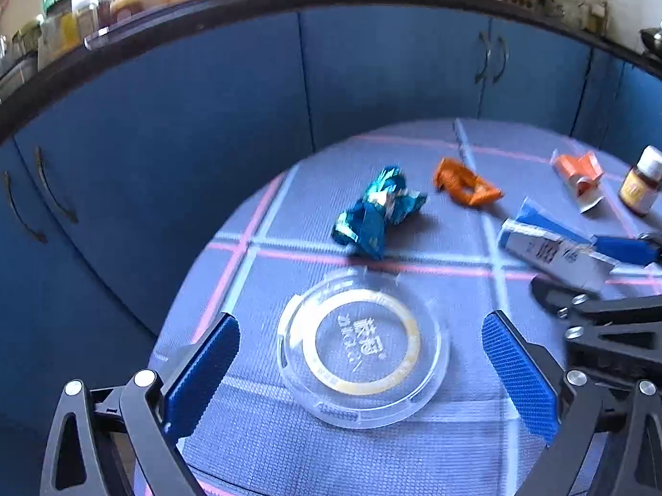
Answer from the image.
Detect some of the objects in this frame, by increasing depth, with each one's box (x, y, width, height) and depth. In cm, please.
clear plastic lid: [277, 268, 172, 160], 14.2 cm
teal foil wrapper: [332, 166, 95, 94], 18.0 cm
orange wrapper: [551, 151, 53, 61], 20.5 cm
orange wrapper: [434, 158, 69, 50], 23.2 cm

